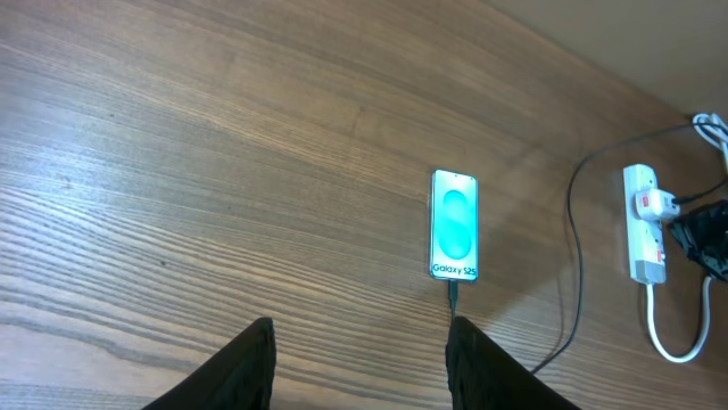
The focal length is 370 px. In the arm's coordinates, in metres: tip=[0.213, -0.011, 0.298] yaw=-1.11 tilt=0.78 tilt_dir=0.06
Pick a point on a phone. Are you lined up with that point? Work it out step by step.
Phone: pixel (453, 199)
Going straight down, the gripper lands at: (253, 307)
Gap right in the image ≈ 0.247 m
Gap up in the image ≈ 0.140 m
Image right, in the arm's axes = (cos(yaw), sin(yaw)) = (cos(-1.11), sin(-1.11)) = (0.445, -0.896)
Image up, in the arm's axes = (-sin(yaw), cos(yaw)) = (0.896, 0.445)
Move = gap right × image right + gap up × image up = 0.247 × (0.445, -0.896) + 0.140 × (0.896, 0.445) = (0.235, -0.159) m
Target = tip + move = (0.213, -0.011) + (0.235, -0.159) = (0.448, -0.170) m
Length of the move = √(0.235² + (-0.159)²) = 0.284 m
Lined up (within 0.02 m)? 0.284 ≥ 0.02, so no
